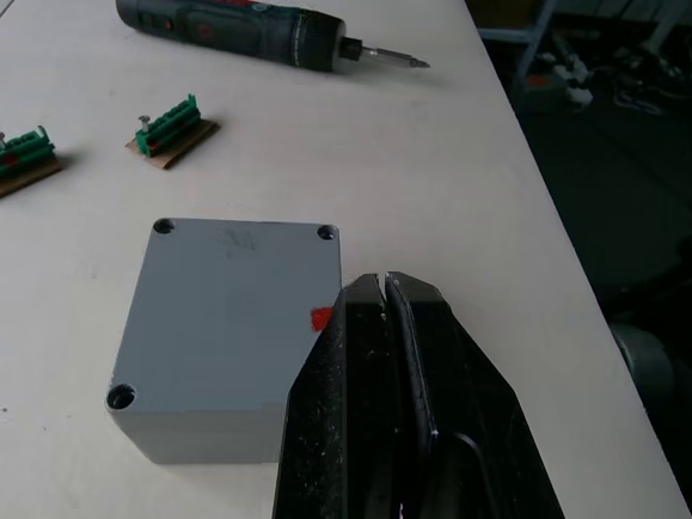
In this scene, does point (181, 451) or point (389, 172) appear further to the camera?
point (389, 172)

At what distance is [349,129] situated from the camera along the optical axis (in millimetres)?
312

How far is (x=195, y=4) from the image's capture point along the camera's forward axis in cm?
32.3

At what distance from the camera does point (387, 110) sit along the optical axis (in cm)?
32.9

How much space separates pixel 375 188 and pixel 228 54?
168 mm

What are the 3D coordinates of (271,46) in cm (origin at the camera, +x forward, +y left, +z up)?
(32.5, 5.2, 15.0)

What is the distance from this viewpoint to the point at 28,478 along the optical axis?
0.559 feet

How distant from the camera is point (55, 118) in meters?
0.29

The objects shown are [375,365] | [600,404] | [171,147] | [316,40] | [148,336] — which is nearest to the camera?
[375,365]

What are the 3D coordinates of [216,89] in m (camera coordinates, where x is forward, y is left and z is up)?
(0.323, 0.090, 0.119)

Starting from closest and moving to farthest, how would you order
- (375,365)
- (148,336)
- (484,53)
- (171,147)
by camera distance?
(375,365), (148,336), (171,147), (484,53)

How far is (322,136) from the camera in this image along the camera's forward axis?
305 mm

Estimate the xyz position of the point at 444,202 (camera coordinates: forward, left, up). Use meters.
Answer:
(0.281, -0.058, 0.034)

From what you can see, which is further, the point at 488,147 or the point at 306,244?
the point at 488,147

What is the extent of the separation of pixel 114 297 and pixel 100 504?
0.294 ft

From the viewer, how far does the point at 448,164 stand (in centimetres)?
30.3

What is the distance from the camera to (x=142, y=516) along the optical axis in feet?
0.55

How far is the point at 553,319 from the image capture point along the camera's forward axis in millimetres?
240

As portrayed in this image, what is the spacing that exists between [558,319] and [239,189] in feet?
0.61

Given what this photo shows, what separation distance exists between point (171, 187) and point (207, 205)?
25 mm

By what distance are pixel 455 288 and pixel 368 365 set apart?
186mm

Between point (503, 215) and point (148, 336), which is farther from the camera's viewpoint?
point (503, 215)

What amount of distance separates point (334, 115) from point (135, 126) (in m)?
0.13
